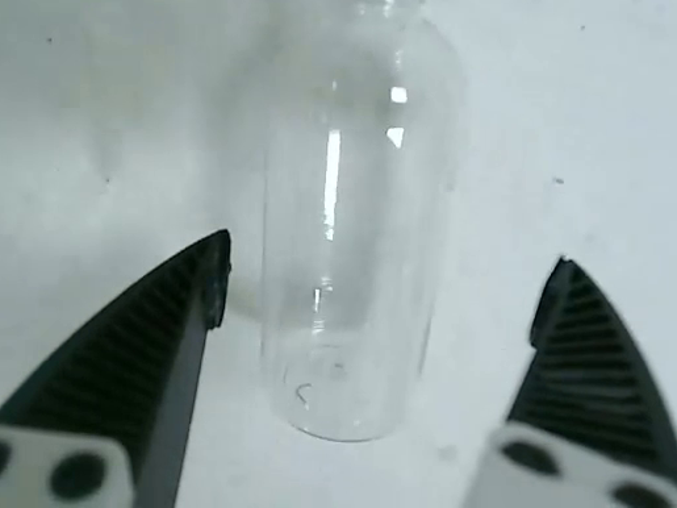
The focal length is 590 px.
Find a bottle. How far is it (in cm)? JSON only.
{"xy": [364, 113], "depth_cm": 15.4}
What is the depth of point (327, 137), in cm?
15.6
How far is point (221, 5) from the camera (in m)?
0.14
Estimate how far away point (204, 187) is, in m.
0.16
